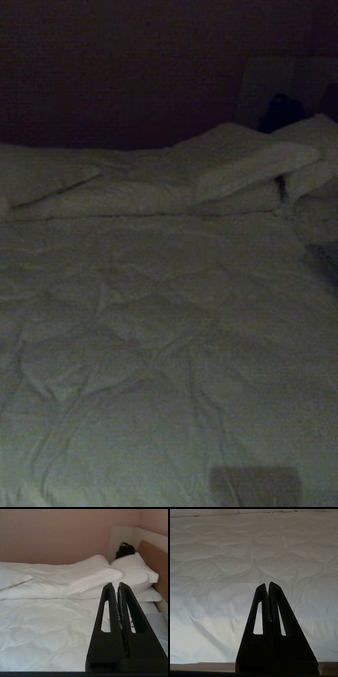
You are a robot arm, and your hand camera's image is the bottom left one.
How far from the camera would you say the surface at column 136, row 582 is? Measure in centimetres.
108.8 centimetres.
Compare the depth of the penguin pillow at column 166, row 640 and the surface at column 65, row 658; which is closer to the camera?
The penguin pillow at column 166, row 640.
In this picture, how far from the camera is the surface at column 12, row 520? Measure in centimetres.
224.2 centimetres.
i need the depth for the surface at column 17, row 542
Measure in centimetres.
238.2 centimetres.
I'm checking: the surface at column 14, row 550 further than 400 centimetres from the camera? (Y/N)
N.
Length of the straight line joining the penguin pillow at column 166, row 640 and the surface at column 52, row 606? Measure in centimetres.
85.5 centimetres.
